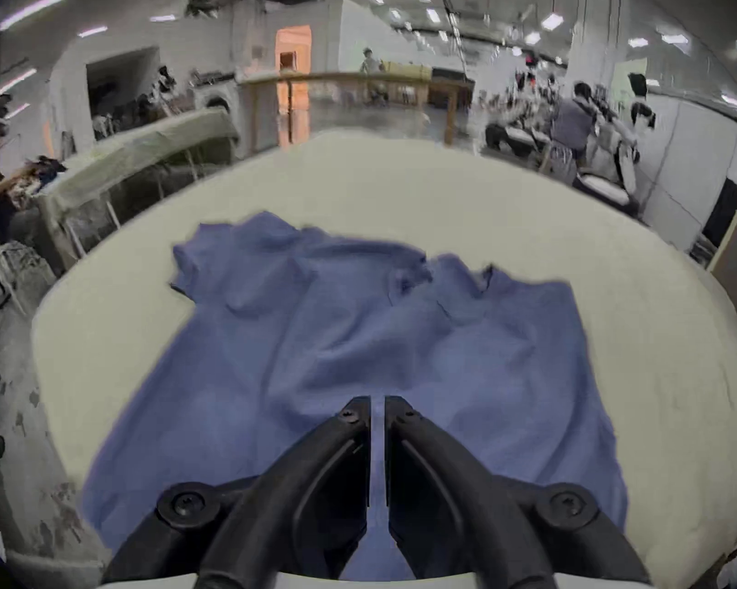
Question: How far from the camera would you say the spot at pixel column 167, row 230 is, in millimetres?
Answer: 362

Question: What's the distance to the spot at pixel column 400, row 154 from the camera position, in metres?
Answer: 0.694

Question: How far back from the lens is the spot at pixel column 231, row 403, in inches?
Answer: 7.2

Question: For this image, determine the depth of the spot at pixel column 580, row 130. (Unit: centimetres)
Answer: 169.7

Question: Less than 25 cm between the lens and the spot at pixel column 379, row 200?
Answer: Nope.

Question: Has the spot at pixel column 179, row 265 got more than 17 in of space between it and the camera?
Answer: Nope.

